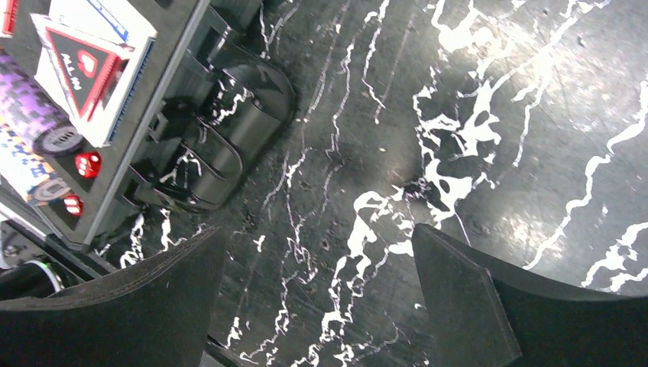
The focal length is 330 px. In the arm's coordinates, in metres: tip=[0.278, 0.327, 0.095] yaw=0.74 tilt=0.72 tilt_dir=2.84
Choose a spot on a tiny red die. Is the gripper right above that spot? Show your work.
Tiny red die: at (89, 160)
Going straight down, the gripper lands at: (359, 184)
Error right in the image ≈ -0.196 m
Error up in the image ≈ 0.011 m
Image right, in the arm's axes = (cos(yaw), sin(yaw)) = (cos(0.74), sin(0.74)) = (0.738, 0.674)
Image up, in the arm's axes = (-sin(yaw), cos(yaw)) = (-0.674, 0.738)
Move = error right * image right + error up * image up = -0.196 * (0.738, 0.674) + 0.011 * (-0.674, 0.738) = (-0.152, -0.124) m
Target = tip + move = (0.278, 0.327) + (-0.152, -0.124) = (0.126, 0.203) m
Length of the move = sqrt((-0.152)^2 + (-0.124)^2) = 0.196 m
Lined up (within 0.02 m)? 0.196 >= 0.02, so no
